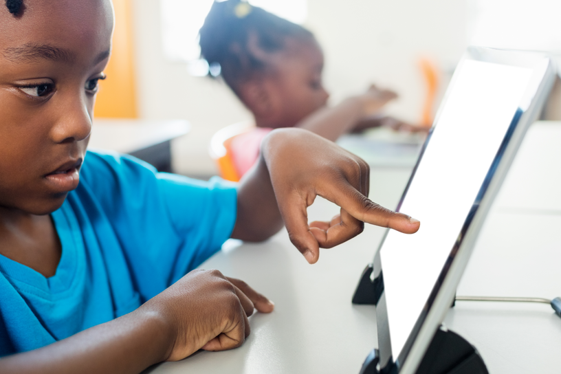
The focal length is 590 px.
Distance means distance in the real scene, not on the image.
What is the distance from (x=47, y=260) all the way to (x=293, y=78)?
53.3 inches

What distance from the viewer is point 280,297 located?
2.33ft

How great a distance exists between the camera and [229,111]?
4.03 metres

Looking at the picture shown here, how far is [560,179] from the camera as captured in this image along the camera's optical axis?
1.34 meters

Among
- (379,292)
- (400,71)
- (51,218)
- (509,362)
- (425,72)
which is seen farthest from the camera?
(400,71)

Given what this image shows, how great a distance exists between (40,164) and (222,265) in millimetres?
303

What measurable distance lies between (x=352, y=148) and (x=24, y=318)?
1.22 m

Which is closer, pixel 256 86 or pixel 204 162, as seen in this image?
pixel 256 86

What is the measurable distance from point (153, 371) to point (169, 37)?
3.74m

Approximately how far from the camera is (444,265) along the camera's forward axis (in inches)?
16.2

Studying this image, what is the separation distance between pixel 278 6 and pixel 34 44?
3442 millimetres

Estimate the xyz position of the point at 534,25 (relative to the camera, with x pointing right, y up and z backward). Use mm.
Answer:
(1460, 934, -3479)

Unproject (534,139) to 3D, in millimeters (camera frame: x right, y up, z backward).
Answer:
(728, 136, -1741)

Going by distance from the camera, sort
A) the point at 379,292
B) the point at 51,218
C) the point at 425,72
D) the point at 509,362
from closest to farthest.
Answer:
the point at 509,362 → the point at 379,292 → the point at 51,218 → the point at 425,72

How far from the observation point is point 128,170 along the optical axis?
942mm

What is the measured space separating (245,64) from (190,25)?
2173 millimetres

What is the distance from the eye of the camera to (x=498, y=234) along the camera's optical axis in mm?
968

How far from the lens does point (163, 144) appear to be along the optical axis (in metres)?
1.90

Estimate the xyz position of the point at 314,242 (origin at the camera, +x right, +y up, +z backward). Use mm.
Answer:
(33, -55, -588)

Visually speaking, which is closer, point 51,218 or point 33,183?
point 33,183

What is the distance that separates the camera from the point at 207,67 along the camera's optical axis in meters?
2.11

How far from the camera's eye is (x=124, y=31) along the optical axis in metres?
3.87
